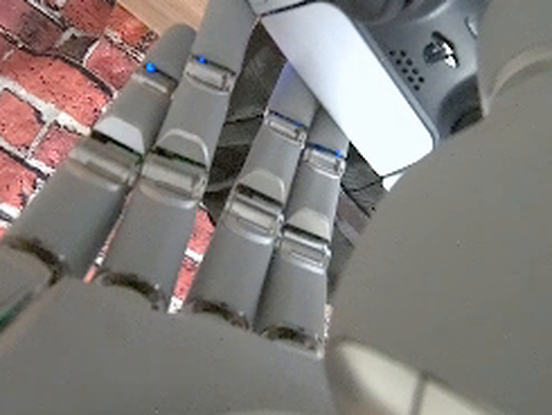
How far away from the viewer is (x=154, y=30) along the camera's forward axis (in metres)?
0.75

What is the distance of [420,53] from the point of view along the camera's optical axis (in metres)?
0.12

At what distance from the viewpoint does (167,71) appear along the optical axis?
0.417 feet

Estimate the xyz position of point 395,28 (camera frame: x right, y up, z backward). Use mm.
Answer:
(27, 38, -112)

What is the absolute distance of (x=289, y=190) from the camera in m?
0.13

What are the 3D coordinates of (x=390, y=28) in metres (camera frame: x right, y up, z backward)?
(0.026, 0.038, -0.113)

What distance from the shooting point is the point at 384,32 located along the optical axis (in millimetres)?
114

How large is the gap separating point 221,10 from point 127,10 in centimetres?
68.7

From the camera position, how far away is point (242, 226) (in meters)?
0.12

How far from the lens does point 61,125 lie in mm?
693

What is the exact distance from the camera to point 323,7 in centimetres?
11.6

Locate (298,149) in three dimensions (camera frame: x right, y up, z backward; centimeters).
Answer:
(0.6, 1.5, -13.9)

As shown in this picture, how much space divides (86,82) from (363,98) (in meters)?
0.66

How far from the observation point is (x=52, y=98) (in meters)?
0.70

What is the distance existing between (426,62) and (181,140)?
6.0 cm

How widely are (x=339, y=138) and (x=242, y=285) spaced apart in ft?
0.17
